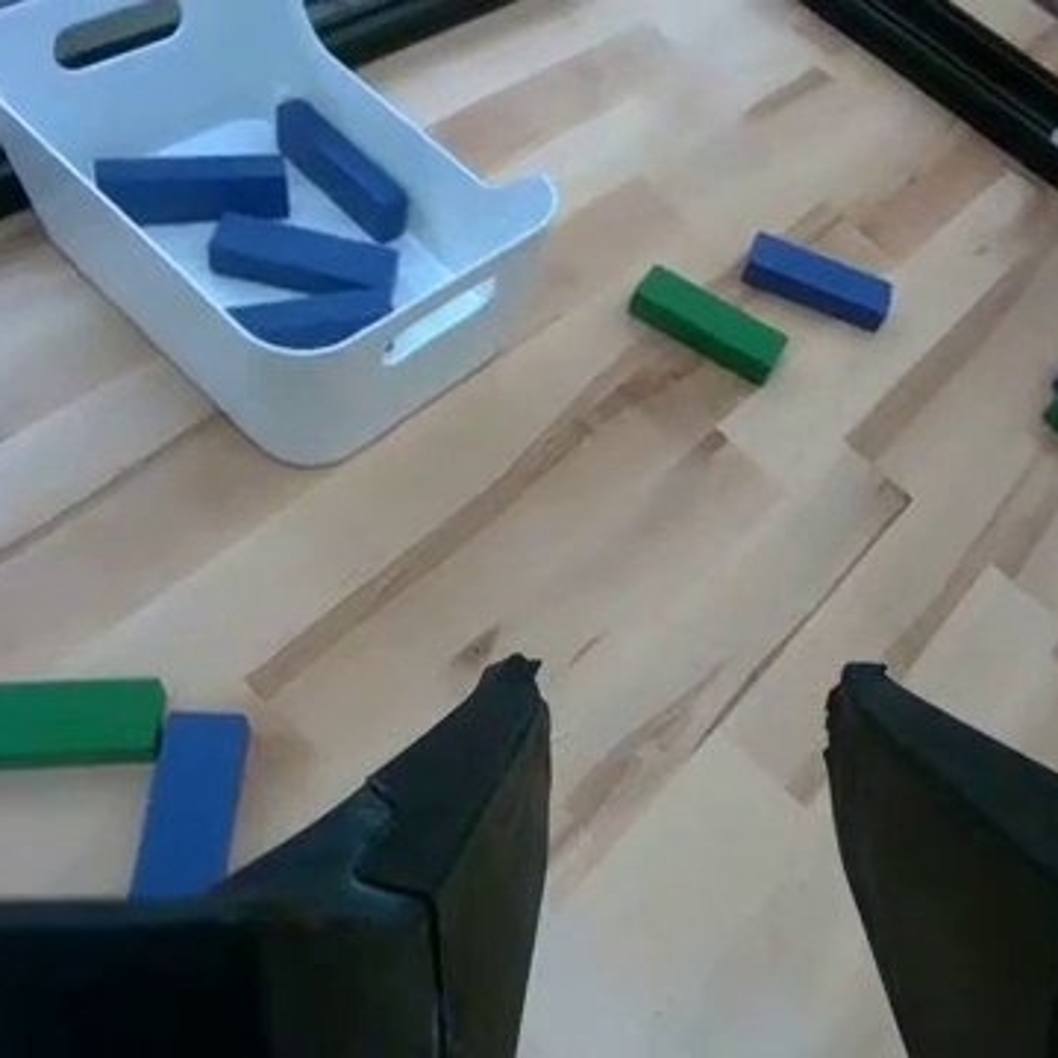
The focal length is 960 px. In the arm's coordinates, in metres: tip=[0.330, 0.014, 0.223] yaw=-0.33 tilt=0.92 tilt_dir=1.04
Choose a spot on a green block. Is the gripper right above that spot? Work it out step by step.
Green block: pixel (27, 724)
Spot straight below the gripper: (451, 964)
Gap right in the picture ≈ -0.137 m
Gap up in the picture ≈ 0.062 m
Picture right, in the arm's axes = (cos(yaw), sin(yaw)) = (cos(-0.33), sin(-0.33)) = (0.946, -0.324)
Picture up, in the arm's axes = (-sin(yaw), cos(yaw)) = (0.324, 0.946)
Move = gap right × picture right + gap up × picture up = -0.137 × (0.946, -0.324) + 0.062 × (0.324, 0.946) = (-0.110, 0.103) m
Goal = tip + move = (0.330, 0.014) + (-0.110, 0.103) = (0.220, 0.117) m
Distance to move = √((-0.110)² + 0.103²) = 0.151 m
Lined up (within 0.02 m)? 0.151 ≥ 0.02, so no
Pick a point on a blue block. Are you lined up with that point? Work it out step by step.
Blue block: pixel (186, 809)
Spot straight below the gripper: (451, 964)
Gap right in the picture ≈ -0.085 m
Gap up in the picture ≈ 0.039 m
Picture right, in the arm's axes = (cos(yaw), sin(yaw)) = (cos(-0.33), sin(-0.33)) = (0.946, -0.324)
Picture up, in the arm's axes = (-sin(yaw), cos(yaw)) = (0.324, 0.946)
Move = gap right × picture right + gap up × picture up = -0.085 × (0.946, -0.324) + 0.039 × (0.324, 0.946) = (-0.068, 0.064) m
Goal = tip + move = (0.330, 0.014) + (-0.068, 0.064) = (0.262, 0.078) m
Distance to move = √((-0.068)² + 0.064²) = 0.093 m
Lined up (within 0.02 m)? 0.093 ≥ 0.02, so no
